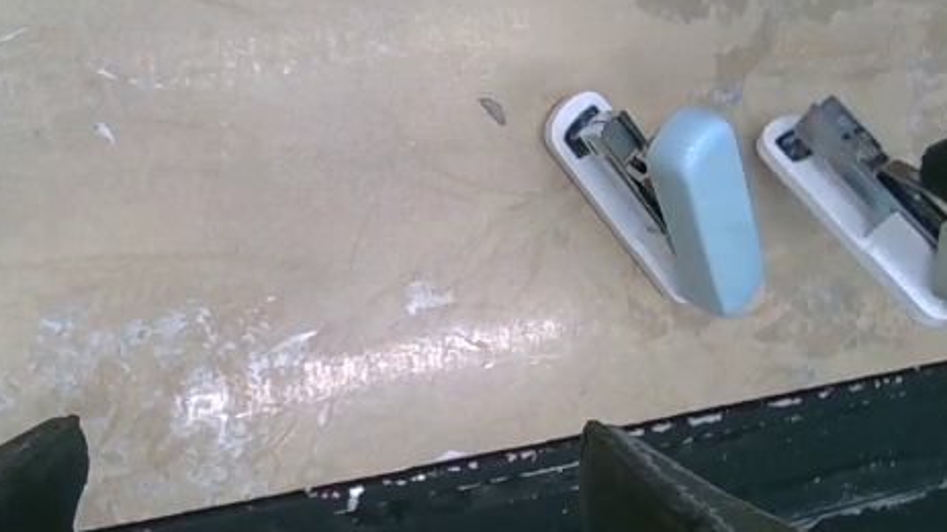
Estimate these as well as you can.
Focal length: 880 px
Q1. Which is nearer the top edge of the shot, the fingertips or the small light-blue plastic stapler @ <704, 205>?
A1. The small light-blue plastic stapler @ <704, 205> is closer to the top edge than the fingertips.

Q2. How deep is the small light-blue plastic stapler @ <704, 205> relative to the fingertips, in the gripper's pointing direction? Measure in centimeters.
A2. 14.5 centimeters.

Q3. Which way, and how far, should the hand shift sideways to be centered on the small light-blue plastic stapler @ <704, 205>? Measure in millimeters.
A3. Roughly 121 millimeters right.

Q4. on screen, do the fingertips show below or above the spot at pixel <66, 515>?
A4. In the picture, the fingertips are above the spot at pixel <66, 515>.

